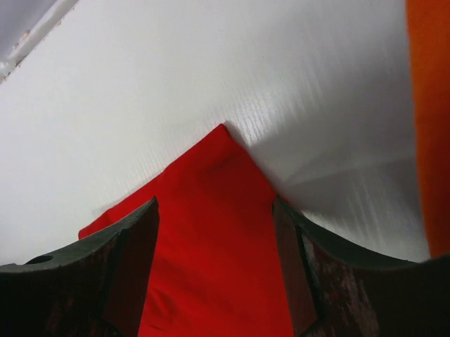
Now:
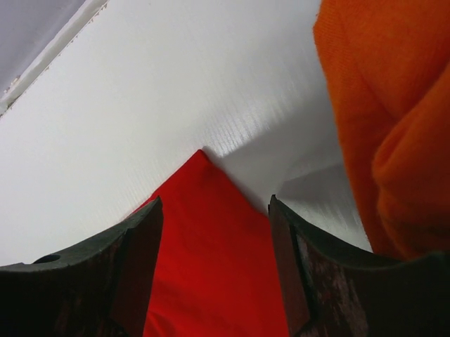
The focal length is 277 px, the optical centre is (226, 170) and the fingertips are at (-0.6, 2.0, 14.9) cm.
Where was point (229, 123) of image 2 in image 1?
[257, 96]
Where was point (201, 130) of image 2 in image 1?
[223, 104]
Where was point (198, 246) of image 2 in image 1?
[210, 227]
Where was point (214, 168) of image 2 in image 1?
[235, 146]
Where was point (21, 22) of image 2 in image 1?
out of view
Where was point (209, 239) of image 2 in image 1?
[222, 221]
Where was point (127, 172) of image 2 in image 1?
[140, 143]
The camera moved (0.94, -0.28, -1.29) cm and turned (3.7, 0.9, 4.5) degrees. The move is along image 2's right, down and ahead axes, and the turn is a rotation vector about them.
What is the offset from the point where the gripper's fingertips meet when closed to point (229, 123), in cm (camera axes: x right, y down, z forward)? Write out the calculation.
Same point in image 1: (257, 96)
Lens distortion: small
Corrected for the turn = (257, 96) rotated by (-3.7, -0.9, -4.5) degrees = (247, 113)
Parallax in x = 247 − 229 = 18 px
Pixels from centre = 247 − 226 = 21 px
Depth = (focal length × move right − pixels from centre × move ahead) / parallax = (277 × 0.94 − 21 × (-1.29)) / 18 = (260.38 − (-27.09)) / 18 = 287.47 / 18 = 16.0 cm
Right of the camera = (x − centre x) × depth / focal length = (229 − 226) × 16.0 / 277 = 0.2 cm
Down from the camera = (y − centre y) × depth / focal length = (123 − 170) × 16.0 / 277 = -2.7 cm
From the fingertips = (right, down, depth) − fingertips = (0.2, -2.7, 16.0) − (-0.6, 2.0, 14.9) = (0.8, -4.7, 1.1) cm
Between the fingers? no
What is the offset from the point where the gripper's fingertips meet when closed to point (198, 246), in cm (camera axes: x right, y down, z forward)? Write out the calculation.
Same point in image 1: (210, 227)
Lens distortion: small
Corrected for the turn = (210, 227) rotated by (-3.7, -0.9, -4.5) degrees = (211, 247)
Parallax in x = 211 − 198 = 13 px
Pixels from centre = 211 − 226 = -15 px
Depth = (focal length × move right − pixels from centre × move ahead) / parallax = (277 × 0.94 − (-15) × (-1.29)) / 13 = (260.38 − 19.35) / 13 = 241.03 / 13 = 18.5 cm
Right of the camera = (x − centre x) × depth / focal length = (198 − 226) × 18.5 / 277 = -1.9 cm
Down from the camera = (y − centre y) × depth / focal length = (246 − 170) × 18.5 / 277 = 5.1 cm
From the fingertips = (right, down, depth) − fingertips = (-1.9, 5.1, 18.5) − (-0.6, 2.0, 14.9) = (-1.3, 3.1, 3.6) cm
Between the fingers? no
